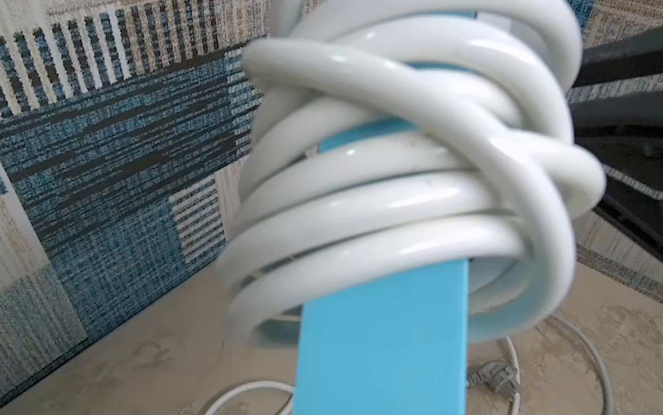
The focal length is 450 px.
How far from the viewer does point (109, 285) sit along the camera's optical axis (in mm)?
542

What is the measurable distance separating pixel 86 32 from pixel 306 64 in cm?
42.5

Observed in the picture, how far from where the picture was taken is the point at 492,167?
78mm

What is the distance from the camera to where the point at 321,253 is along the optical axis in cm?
8.5

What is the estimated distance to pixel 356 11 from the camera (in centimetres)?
8.6

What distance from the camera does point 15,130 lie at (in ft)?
1.363

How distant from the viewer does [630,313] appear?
0.576m

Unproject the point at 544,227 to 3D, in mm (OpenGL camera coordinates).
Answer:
(39, -3, -80)

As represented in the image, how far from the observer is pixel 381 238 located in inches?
3.24

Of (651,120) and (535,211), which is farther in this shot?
(651,120)

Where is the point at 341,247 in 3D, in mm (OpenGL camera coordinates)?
(2, -7, -84)

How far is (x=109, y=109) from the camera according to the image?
1.560 ft

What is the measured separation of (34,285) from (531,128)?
51.3cm

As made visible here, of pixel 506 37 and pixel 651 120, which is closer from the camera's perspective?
pixel 506 37

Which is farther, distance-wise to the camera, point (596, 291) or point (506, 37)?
point (596, 291)

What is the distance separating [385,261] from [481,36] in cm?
4.1

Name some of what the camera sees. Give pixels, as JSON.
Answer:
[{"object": "thick white cord", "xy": [410, 164]}]

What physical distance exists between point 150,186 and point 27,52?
17.5 cm
